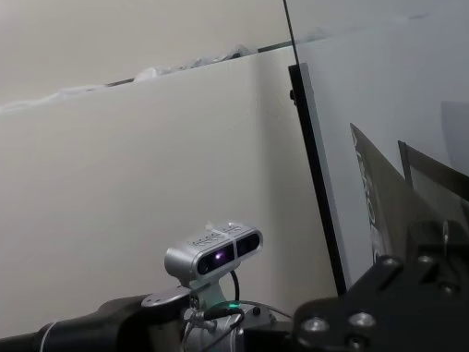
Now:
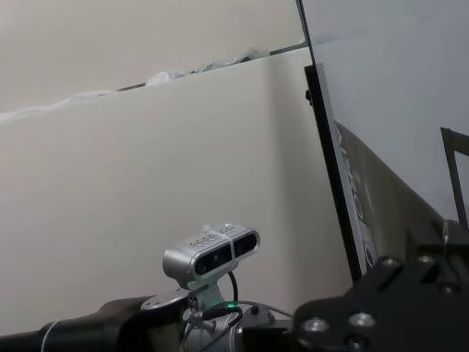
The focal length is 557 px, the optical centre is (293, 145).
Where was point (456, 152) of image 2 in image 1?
[411, 168]
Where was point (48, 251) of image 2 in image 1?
[33, 245]
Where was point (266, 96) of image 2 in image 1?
[253, 94]
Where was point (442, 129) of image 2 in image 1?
[399, 143]
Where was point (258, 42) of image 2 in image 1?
[247, 40]
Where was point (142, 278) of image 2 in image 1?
[127, 274]
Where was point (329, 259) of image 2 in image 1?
[313, 258]
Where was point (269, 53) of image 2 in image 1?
[257, 50]
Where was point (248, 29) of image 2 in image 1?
[238, 26]
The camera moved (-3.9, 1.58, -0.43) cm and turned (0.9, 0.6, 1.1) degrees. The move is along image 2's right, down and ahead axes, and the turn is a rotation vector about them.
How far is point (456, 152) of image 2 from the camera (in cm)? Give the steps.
In image 1: (411, 168)
Lens distortion: small
With the camera's turn undone = (411, 168) rotated by (-0.9, -0.6, -1.1) degrees = (406, 174)
Shift in x = 406 - 456 = -50 px
Pixels from centre = 406 - 293 = 113 px
Depth = (focal length * move right - pixels from centre * move ahead) / shift = (557 * (-3.9) - 113 * (-0.43)) / (-50) = (-2172.3 - (-48.59)) / (-50) = -2123.71 / (-50) = 42.5 cm
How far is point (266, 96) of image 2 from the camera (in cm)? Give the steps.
In image 1: (253, 94)
Lens distortion: small
With the camera's turn undone = (253, 94) rotated by (-0.9, -0.6, -1.1) degrees = (246, 104)
Shift in x = 246 - 266 = -20 px
Pixels from centre = 246 - 293 = -47 px
Depth = (focal length * move right - pixels from centre * move ahead) / shift = (557 * (-3.9) - (-47) * (-0.43)) / (-20) = (-2172.3 - 20.21) / (-20) = -2192.51 / (-20) = 109.6 cm
